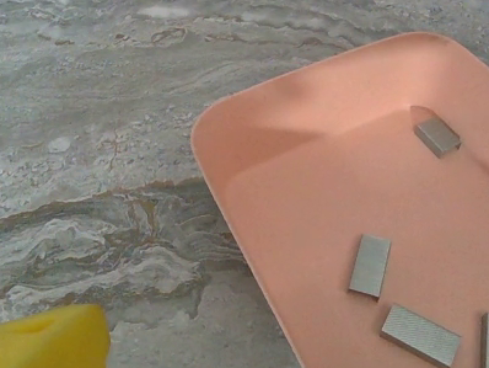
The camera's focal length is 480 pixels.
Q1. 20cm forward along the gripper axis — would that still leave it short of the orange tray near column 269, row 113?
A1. No

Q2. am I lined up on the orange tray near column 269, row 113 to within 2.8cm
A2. Yes

